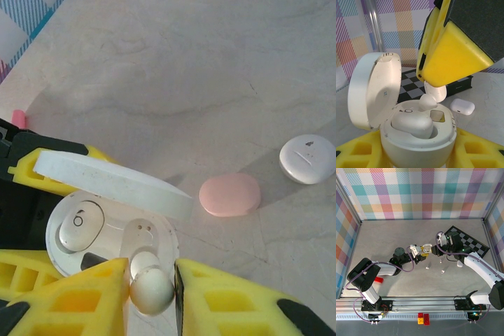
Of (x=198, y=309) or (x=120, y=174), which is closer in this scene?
(x=198, y=309)

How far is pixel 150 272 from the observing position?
0.093 metres

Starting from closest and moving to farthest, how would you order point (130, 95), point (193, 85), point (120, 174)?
point (120, 174) < point (193, 85) < point (130, 95)

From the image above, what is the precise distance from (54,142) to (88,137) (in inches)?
11.58

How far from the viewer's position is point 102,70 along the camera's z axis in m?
0.461

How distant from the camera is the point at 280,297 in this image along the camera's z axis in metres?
0.066

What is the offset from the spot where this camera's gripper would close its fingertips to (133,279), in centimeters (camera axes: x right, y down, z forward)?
(-0.7, 0.4, 0.2)

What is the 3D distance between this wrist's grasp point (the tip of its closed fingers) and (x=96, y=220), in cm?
3.4

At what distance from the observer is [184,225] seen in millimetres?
307

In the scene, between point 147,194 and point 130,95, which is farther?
point 130,95

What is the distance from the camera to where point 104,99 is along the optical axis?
0.432 m

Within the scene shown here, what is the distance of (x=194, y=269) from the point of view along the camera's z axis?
8.1 cm

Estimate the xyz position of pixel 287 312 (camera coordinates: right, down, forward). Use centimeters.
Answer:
(2.6, 3.1, 6.0)

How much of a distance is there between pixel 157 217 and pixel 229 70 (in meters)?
0.303

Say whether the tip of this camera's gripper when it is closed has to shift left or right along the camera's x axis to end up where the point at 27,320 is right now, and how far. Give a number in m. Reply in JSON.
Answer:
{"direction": "left", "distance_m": 0.024}

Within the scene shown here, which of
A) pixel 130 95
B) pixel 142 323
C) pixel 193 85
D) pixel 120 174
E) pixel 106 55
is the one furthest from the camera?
pixel 106 55

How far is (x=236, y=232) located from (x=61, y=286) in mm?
238

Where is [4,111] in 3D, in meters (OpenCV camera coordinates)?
(-0.332, -0.115, 0.534)

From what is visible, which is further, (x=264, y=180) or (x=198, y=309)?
(x=264, y=180)

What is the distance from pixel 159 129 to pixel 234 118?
0.098 metres

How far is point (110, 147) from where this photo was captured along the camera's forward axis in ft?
1.278

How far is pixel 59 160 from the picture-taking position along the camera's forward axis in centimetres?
8.6

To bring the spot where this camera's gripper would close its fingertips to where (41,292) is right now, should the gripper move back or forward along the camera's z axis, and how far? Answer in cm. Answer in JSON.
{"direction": "back", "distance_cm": 2.7}

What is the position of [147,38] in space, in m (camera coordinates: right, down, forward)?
(-0.033, -0.213, 0.448)

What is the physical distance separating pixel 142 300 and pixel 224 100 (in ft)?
0.987

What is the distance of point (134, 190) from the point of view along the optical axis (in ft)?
0.259

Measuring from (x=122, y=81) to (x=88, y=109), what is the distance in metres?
0.070
